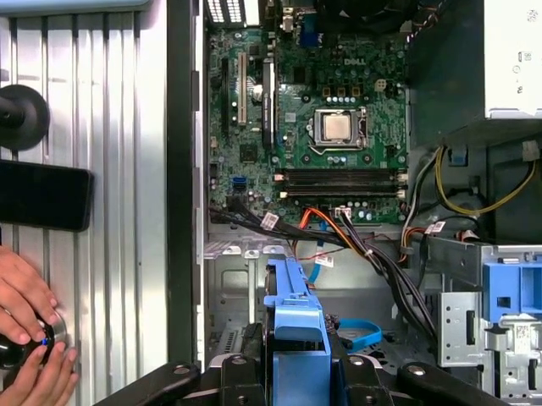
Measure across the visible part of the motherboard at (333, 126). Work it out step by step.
Actual span ≈ 24.4 cm
Opposite edges: (208, 126), (406, 126)
Span in pixels = 406 − 208 = 198 px
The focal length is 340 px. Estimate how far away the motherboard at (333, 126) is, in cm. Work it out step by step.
Depth = focal length × actual span ÷ span in pixels = 340 × 24.4 ÷ 198 = 41.9 cm
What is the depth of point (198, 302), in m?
0.26
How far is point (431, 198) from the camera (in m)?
0.42
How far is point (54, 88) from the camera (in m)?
0.43
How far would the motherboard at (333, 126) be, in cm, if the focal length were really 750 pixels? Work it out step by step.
Depth = focal length × actual span ÷ span in pixels = 750 × 24.4 ÷ 198 = 92.4 cm
